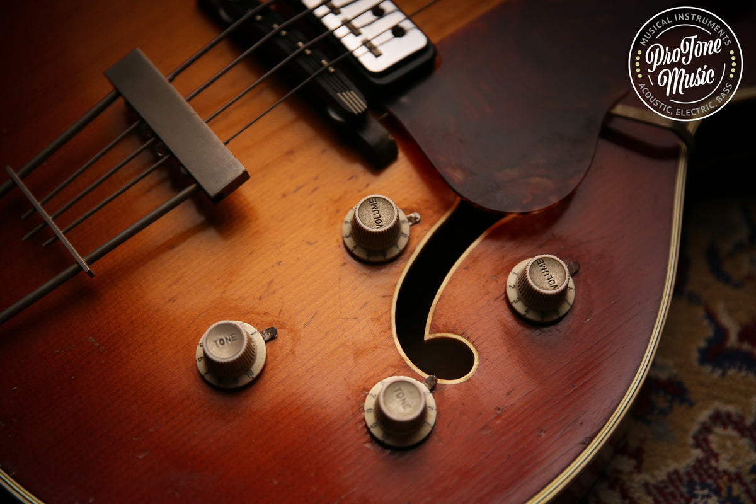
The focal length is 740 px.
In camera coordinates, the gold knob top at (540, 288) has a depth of 25 cm.
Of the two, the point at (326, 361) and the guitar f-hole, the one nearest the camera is the point at (326, 361).
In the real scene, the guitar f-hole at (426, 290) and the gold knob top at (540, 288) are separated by 7 cm, point to point.
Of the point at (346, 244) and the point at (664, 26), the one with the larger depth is the point at (664, 26).
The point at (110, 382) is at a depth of 24 cm.
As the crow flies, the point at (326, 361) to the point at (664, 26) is 19 cm.
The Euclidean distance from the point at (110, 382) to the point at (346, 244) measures 9 cm.
